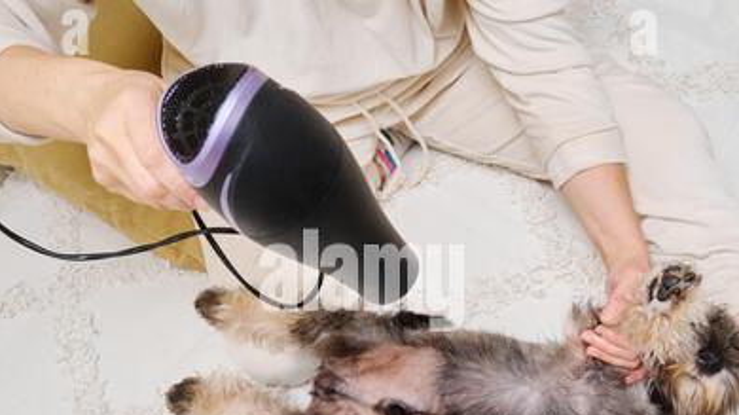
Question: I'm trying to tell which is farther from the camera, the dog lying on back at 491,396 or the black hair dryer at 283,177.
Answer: dog lying on back

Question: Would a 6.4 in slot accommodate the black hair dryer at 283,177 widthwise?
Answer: yep

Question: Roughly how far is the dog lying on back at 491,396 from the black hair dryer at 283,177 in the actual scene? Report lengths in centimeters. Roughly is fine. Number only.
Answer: 35

